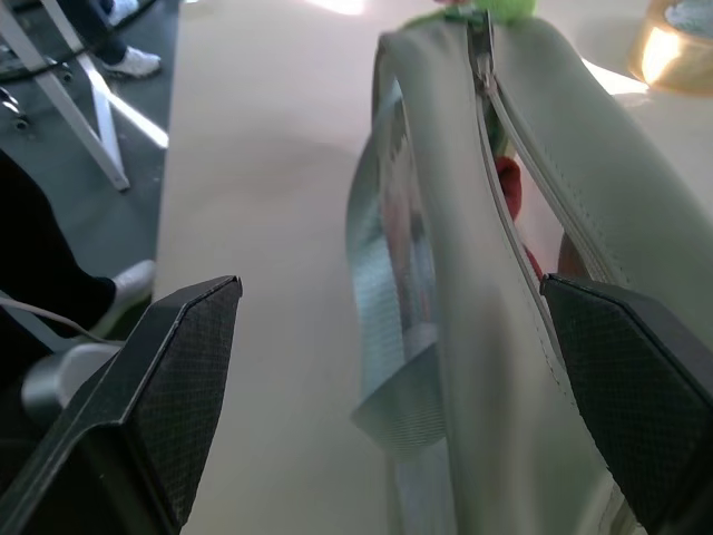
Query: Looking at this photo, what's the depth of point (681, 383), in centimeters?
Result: 6.0cm
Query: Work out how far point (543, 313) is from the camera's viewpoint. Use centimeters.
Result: 10.7cm
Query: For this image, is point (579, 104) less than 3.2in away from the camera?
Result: no
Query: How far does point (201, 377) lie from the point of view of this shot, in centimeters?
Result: 7.6cm
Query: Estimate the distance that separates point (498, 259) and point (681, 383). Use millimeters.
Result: 57mm
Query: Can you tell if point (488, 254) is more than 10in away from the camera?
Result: no
